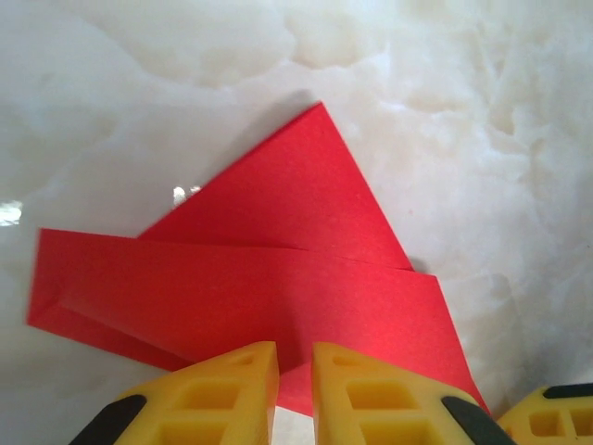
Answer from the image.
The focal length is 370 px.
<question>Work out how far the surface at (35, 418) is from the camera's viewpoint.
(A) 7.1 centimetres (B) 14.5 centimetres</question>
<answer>A</answer>
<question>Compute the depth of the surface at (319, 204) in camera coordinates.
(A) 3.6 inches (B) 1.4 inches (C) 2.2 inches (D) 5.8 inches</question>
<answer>A</answer>
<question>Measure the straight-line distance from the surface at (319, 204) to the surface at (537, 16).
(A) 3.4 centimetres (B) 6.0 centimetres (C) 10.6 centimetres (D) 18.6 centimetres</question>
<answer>C</answer>
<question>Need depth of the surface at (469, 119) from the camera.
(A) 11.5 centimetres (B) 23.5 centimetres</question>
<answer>A</answer>
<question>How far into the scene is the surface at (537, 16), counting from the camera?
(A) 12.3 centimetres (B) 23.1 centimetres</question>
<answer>A</answer>
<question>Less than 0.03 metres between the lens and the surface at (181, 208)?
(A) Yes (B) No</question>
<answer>B</answer>
